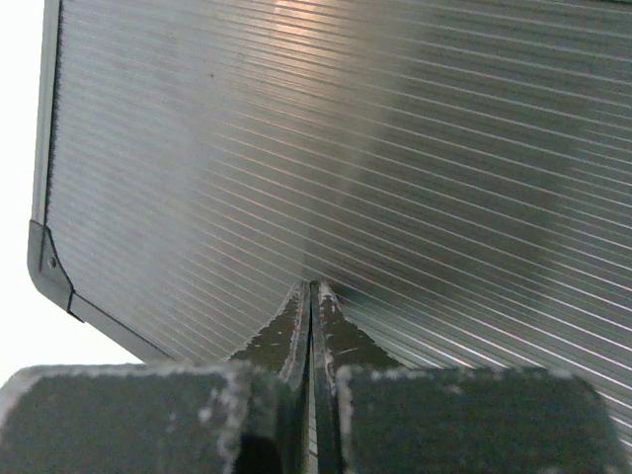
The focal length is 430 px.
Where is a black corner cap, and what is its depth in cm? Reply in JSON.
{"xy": [49, 278], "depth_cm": 23.0}
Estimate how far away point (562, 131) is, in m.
0.11
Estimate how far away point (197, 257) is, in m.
0.18
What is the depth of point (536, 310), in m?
0.12
